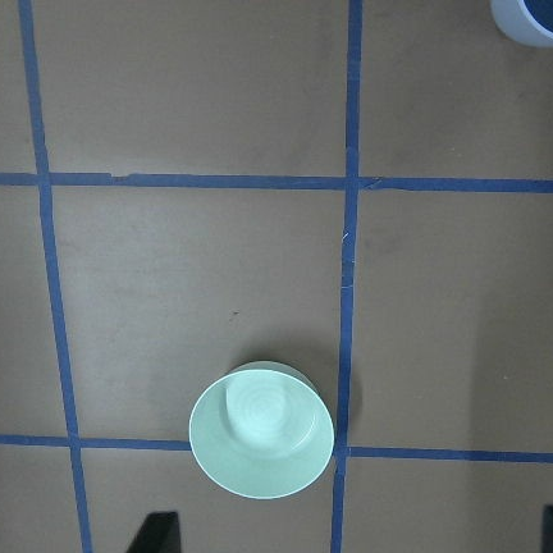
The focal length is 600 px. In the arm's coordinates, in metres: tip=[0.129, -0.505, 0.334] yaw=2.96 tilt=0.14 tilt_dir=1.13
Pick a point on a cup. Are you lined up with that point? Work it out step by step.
Cup: at (531, 22)
Where the gripper would land: (345, 280)
Gap right in the image ~ 0.106 m
Gap up in the image ~ 0.167 m
Image right, in the arm's axes = (cos(yaw), sin(yaw)) = (cos(2.96), sin(2.96)) = (-0.984, 0.181)
Image up, in the arm's axes = (-sin(yaw), cos(yaw)) = (-0.181, -0.984)
Move = gap right * image right + gap up * image up = 0.106 * (-0.984, 0.181) + 0.167 * (-0.181, -0.984) = (-0.135, -0.145) m
Target = tip + move = (0.129, -0.505) + (-0.135, -0.145) = (-0.006, -0.650) m
Distance to move = sqrt((-0.135)**2 + (-0.145)**2) = 0.198 m
Lined up (within 0.02 m)? 0.198 >= 0.02, so no
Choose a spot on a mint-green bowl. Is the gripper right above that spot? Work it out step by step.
Mint-green bowl: at (261, 429)
Where the gripper would land: (345, 280)
Gap right in the image ~ -0.076 m
Gap up in the image ~ -0.135 m
Image right, in the arm's axes = (cos(yaw), sin(yaw)) = (cos(2.96), sin(2.96)) = (-0.984, 0.181)
Image up, in the arm's axes = (-sin(yaw), cos(yaw)) = (-0.181, -0.984)
Move = gap right * image right + gap up * image up = -0.076 * (-0.984, 0.181) + (-0.135) * (-0.181, -0.984) = (0.099, 0.119) m
Target = tip + move = (0.129, -0.505) + (0.099, 0.119) = (0.228, -0.386) m
Distance to move = sqrt(0.099**2 + 0.119**2) = 0.155 m
Lined up (within 0.02 m)? 0.155 >= 0.02, so no
